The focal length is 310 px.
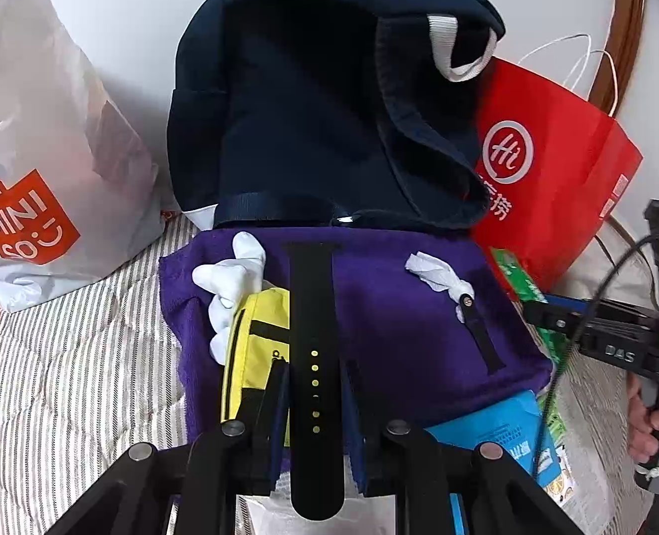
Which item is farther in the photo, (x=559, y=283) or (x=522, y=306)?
(x=559, y=283)

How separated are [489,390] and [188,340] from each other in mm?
272

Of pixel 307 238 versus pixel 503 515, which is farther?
pixel 307 238

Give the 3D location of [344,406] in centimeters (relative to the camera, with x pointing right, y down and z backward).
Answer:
(0.6, 4.9, -10.0)

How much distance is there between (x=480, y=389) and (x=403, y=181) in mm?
248

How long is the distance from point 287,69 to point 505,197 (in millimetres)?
293

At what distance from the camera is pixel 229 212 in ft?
0.890

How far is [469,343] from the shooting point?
294 mm

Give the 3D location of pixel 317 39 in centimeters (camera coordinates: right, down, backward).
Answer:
(-0.8, -22.6, -24.1)

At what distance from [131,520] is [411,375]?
0.251m

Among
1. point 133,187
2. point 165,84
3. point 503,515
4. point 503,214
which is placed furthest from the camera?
point 503,214

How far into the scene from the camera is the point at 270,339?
0.653ft

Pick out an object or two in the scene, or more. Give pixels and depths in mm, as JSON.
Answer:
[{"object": "white glove", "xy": [231, 284], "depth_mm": 202}, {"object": "red paper bag", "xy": [553, 178], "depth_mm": 264}, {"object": "purple terry towel", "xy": [394, 319], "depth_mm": 296}, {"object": "crumpled white tissue", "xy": [436, 273], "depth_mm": 326}, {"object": "navy backpack", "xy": [318, 110], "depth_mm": 309}]

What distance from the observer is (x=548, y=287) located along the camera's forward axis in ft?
1.169

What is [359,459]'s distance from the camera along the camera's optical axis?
0.222ft

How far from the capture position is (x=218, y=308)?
233 mm

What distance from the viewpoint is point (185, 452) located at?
65 mm

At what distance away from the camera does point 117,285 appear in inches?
10.17
